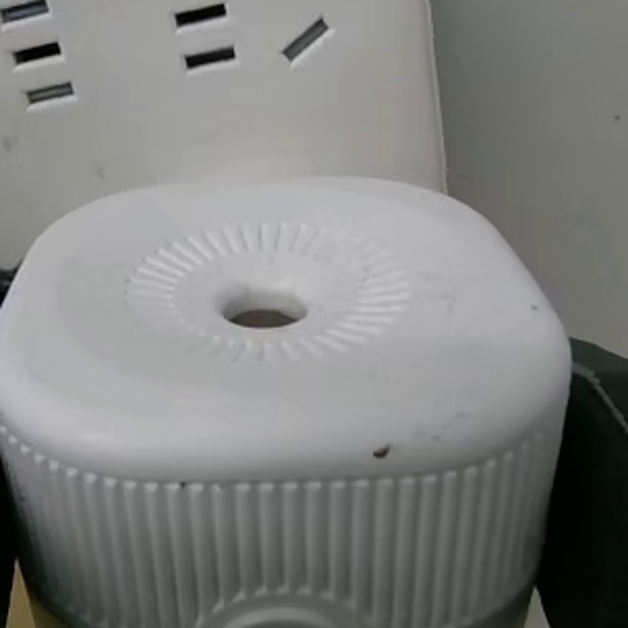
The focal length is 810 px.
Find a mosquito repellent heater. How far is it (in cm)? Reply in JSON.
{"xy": [276, 436], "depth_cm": 6.3}
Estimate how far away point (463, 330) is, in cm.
7.3
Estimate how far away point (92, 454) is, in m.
0.065
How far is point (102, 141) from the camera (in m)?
0.118
